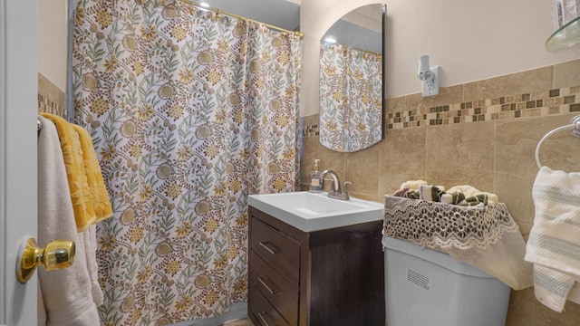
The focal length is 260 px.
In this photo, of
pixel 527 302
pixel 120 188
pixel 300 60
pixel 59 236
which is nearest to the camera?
pixel 59 236

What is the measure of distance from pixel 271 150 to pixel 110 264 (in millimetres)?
1223

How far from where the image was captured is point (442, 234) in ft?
2.71

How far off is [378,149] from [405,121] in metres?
0.22

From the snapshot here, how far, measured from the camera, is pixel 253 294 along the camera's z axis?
1.62 meters

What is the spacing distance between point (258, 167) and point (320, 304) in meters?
1.03

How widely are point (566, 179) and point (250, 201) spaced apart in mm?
1370

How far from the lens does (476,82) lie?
40.7 inches

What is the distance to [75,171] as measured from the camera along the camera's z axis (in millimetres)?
793

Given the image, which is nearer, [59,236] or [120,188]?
[59,236]

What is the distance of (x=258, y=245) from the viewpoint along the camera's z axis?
1532mm

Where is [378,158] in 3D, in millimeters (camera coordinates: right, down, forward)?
(492, -28, 1459)

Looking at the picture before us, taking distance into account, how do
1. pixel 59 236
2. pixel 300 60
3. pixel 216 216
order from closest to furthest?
pixel 59 236
pixel 216 216
pixel 300 60

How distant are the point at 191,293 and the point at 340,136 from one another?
145 centimetres

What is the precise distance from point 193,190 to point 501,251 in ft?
5.29

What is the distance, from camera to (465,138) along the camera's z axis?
1065 mm

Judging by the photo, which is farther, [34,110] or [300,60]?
[300,60]

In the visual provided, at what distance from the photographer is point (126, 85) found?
1531mm

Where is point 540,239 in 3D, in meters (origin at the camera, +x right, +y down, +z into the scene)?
(0.67, 0.20, 0.70)

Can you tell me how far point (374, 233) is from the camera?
1.25m

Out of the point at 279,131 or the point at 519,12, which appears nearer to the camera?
the point at 519,12

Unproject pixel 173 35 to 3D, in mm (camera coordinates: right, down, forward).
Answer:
(-739, -808, 1663)

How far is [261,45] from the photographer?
1928 mm
